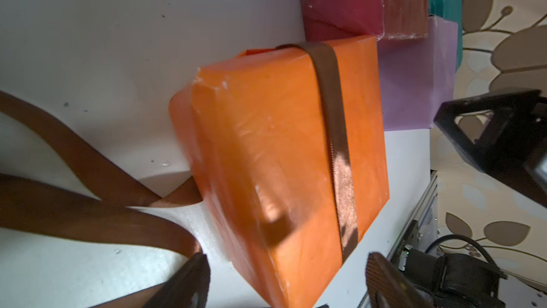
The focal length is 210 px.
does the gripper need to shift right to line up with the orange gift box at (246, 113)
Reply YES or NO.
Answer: NO.
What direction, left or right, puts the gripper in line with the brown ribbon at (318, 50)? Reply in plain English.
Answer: In the photo, the brown ribbon at (318, 50) is found to the right of the gripper.
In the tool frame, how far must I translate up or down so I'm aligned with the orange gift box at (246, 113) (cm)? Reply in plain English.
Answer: The TCP, moving up or down in the gripper frame to center on the orange gift box at (246, 113), needs to go 5.9 cm up.
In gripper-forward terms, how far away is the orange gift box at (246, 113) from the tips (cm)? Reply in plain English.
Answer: The fingertips would come level with the orange gift box at (246, 113) after a forward move of 2.3 cm.
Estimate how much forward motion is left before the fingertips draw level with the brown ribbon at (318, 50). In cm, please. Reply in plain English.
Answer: Along the tool axis, the brown ribbon at (318, 50) sits beyond the tool tip by 5.9 cm.
